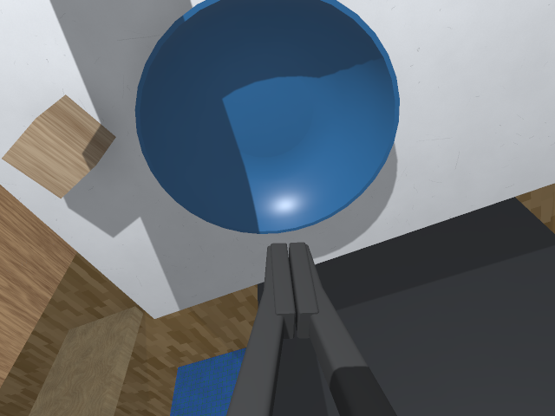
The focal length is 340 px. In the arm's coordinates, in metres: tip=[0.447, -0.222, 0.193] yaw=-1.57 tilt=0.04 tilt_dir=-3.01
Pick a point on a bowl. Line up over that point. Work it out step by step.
Bowl: pixel (267, 112)
Spot straight below the gripper: (268, 104)
Gap right in the image ≈ -0.001 m
Gap up in the image ≈ -0.006 m
Image right, in the arm's axes = (cos(yaw), sin(yaw)) = (cos(-1.57), sin(-1.57)) = (0.001, -1.000)
Image up, in the arm's axes = (-sin(yaw), cos(yaw)) = (1.000, 0.001)
Move = gap right × image right + gap up × image up = -0.001 × (0.001, -1.000) + (-0.006) × (1.000, 0.001) = (-0.006, 0.001) m
Target = tip + move = (0.447, -0.222) + (-0.006, 0.001) = (0.441, -0.221) m
Distance to move = √((-0.006)² + 0.001²) = 0.006 m
Lined up already (within 0.02 m)? 0.006 < 0.02, so yes
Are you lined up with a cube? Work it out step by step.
Cube: pixel (60, 146)
Spot straight below the gripper: (268, 104)
Gap right in the image ≈ -0.143 m
Gap up in the image ≈ -0.008 m
Image right, in the arm's axes = (cos(yaw), sin(yaw)) = (cos(-1.57), sin(-1.57)) = (0.001, -1.000)
Image up, in the arm's axes = (-sin(yaw), cos(yaw)) = (1.000, 0.001)
Move = gap right × image right + gap up × image up = -0.143 × (0.001, -1.000) + (-0.008) × (1.000, 0.001) = (-0.008, 0.143) m
Target = tip + move = (0.447, -0.222) + (-0.008, 0.143) = (0.439, -0.079) m
Distance to move = √((-0.008)² + 0.143²) = 0.143 m
Lined up (within 0.02 m)? 0.143 ≥ 0.02, so no
